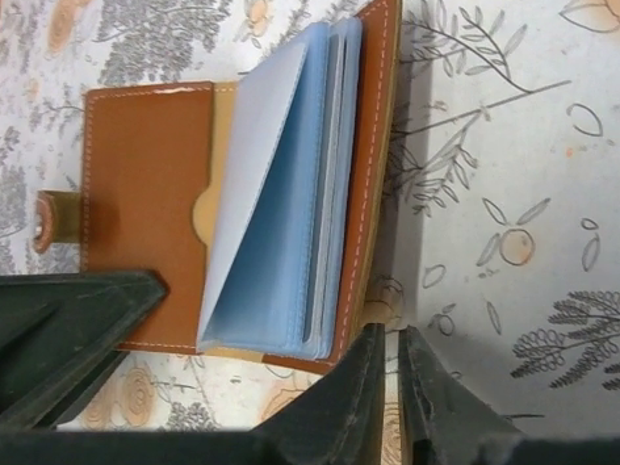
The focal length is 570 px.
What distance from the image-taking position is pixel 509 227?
13.7 centimetres

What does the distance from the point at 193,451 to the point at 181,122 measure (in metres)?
0.201

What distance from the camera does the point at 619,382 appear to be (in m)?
0.112

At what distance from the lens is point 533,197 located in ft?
0.438

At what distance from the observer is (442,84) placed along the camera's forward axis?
160 millimetres

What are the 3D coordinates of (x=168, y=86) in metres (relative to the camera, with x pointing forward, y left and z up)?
(0.230, 0.052, 0.055)

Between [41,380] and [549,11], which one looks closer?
[549,11]

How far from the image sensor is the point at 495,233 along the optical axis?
0.140 m

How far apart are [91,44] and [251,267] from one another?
239mm

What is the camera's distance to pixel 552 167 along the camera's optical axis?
131mm

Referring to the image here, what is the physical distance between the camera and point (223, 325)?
0.176 metres

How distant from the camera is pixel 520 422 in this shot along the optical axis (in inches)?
5.00

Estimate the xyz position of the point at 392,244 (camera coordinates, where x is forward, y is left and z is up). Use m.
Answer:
(0.165, -0.024, -0.004)

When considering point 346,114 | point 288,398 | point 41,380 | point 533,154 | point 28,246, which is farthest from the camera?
point 28,246

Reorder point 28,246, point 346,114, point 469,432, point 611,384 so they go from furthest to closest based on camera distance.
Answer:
1. point 28,246
2. point 346,114
3. point 611,384
4. point 469,432

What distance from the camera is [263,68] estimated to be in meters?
0.188

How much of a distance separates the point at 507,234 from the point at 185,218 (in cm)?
12.5

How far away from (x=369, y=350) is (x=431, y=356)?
0.014 m

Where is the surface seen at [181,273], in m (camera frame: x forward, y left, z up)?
(0.218, 0.046, -0.016)

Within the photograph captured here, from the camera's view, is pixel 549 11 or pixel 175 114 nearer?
pixel 549 11

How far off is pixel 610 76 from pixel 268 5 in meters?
0.143

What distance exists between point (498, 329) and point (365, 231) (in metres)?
0.044

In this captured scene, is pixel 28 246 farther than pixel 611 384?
Yes
